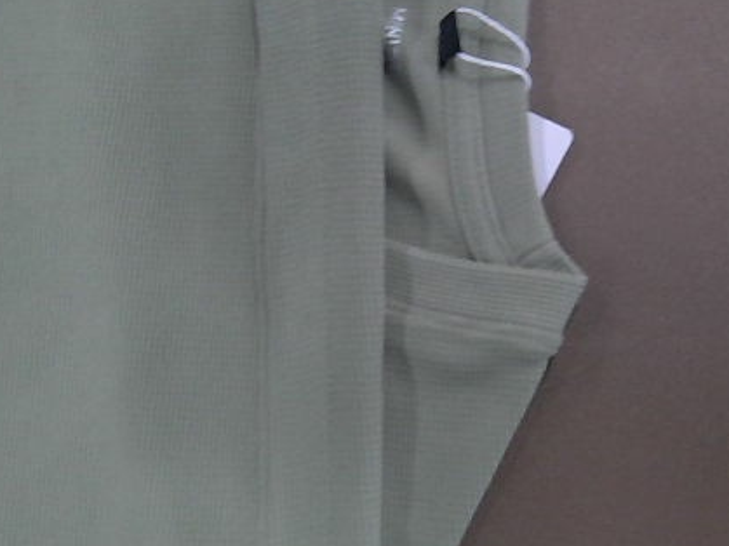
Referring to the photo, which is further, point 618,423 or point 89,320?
point 89,320

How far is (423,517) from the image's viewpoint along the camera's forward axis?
0.808ft

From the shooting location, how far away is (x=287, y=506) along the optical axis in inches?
9.84

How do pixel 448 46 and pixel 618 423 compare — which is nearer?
pixel 618 423

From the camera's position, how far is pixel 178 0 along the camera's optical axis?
28.6 cm

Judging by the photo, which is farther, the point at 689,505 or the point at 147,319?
the point at 147,319

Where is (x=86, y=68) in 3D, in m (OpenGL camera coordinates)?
(-0.095, 0.070, -0.287)

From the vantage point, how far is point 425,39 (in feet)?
0.87

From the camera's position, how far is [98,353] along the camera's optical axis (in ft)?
0.89

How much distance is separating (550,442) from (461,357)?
0.04 m

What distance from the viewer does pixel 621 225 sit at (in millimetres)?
251

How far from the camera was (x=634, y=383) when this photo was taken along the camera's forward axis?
0.799ft

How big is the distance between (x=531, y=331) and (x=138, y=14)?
173 mm

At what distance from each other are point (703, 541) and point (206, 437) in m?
0.16

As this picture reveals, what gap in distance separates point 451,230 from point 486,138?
32 millimetres

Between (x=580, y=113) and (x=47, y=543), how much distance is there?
222mm

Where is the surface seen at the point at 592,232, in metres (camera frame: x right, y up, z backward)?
(0.073, 0.013, -0.253)

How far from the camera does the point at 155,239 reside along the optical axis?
10.80 inches

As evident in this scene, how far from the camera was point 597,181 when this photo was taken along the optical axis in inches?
10.04

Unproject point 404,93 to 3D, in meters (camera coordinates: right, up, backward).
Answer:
(0.013, 0.059, -0.266)

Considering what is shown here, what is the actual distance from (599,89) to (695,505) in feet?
0.44
